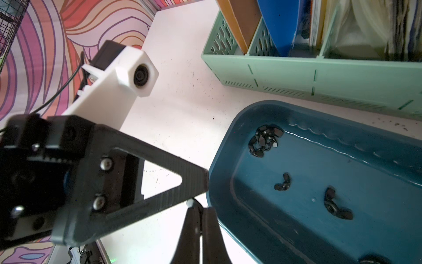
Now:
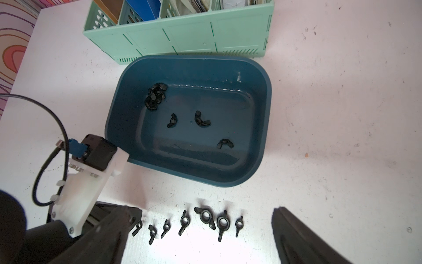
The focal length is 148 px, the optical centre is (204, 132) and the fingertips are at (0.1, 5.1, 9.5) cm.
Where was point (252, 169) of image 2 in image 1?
out of view
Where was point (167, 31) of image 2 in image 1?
[321, 73]
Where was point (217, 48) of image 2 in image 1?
[404, 106]
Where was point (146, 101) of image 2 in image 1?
[250, 143]
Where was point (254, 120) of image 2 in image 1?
out of view
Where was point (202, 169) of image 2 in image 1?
out of view
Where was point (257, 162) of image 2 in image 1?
out of view
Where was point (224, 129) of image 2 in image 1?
[379, 239]
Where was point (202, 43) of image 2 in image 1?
[377, 95]
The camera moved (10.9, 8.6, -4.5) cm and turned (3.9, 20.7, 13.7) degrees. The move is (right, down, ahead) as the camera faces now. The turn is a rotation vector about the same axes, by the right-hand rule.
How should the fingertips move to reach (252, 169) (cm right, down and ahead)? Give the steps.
Same point in image 1: out of view, so can't triangulate
Depth by eye: about 17.4 cm
Right of the camera: about 5.8 cm
Down from the camera: about 4.1 cm
Offset = (right, down, depth) - fingertips = (5.8, 4.1, 17.4) - (0.1, 5.1, 9.5) = (5.7, -1.0, 7.9) cm
Between the fingers? no
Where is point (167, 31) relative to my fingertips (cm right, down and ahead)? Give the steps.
Same point in image 1: (321, 73)
Lens distortion: small
Without the rotation = (321, 73) rotated by (-3.9, -20.7, -13.7) degrees = (238, 77)
Shift in x = 238 - 167 = 71 px
Pixels from centre = 238 - 204 = 34 px
Depth = (focal length * move right - pixels from centre * move ahead) / shift = (148 * 10.9 - 34 * (-4.5)) / 71 = (1613.2 - (-153)) / 71 = 1766.2 / 71 = 24.9 cm
Right of the camera: about -6.1 cm
Down from the camera: about -15.8 cm
Offset = (right, down, depth) - fingertips = (-6.1, -15.8, 24.9) - (0.1, 5.1, 9.5) = (-6.2, -20.9, 15.4) cm
Between the fingers? no
